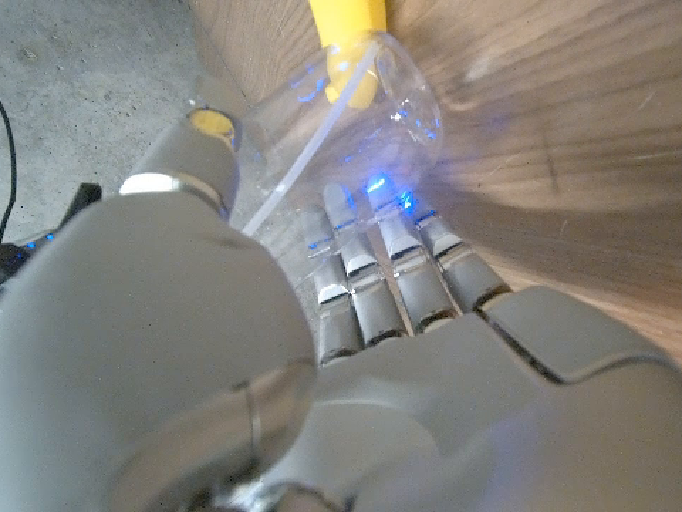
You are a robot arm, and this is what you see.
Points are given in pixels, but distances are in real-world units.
From the point at (27, 105) to the point at (546, 179) it is 91.2cm.
Measured from the camera, the point at (515, 160) is 13.7cm away.
From the camera, the point at (546, 179) is more distant than the point at (655, 174) by 3.7cm.
Along the optical axis, the point at (27, 105) is offset behind the point at (536, 142) by 56.8cm.
Measured from the camera, the point at (651, 246) is 10.4cm away.
